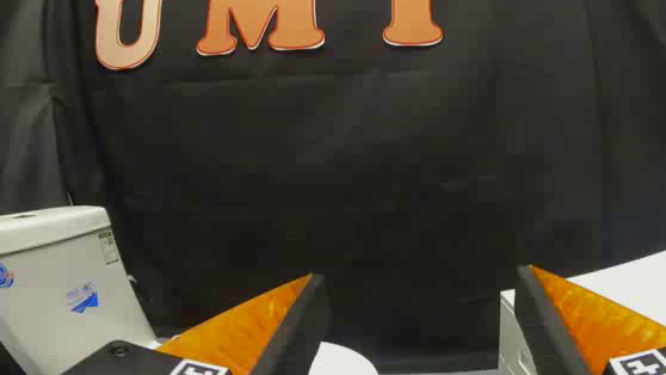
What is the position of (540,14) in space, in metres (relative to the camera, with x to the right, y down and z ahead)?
(0.638, -0.615, 0.987)

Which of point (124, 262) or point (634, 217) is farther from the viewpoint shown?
point (124, 262)

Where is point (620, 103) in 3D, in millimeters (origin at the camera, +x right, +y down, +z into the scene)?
(883, -273, 948)

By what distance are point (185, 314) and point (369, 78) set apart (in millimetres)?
1174

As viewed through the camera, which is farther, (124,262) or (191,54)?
(124,262)

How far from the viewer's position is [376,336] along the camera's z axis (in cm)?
124.7

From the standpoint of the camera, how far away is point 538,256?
1120mm

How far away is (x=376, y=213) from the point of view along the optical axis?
115.8cm

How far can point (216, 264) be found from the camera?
126.4cm

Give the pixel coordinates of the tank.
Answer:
(35, 274)

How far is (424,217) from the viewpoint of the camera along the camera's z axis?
1.146 m

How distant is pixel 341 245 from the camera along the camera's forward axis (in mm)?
1189

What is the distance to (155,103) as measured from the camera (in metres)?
1.191

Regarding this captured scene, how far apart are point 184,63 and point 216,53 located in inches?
4.85

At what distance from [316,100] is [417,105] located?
0.972ft

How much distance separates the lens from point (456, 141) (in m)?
1.097

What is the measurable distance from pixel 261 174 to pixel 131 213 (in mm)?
553
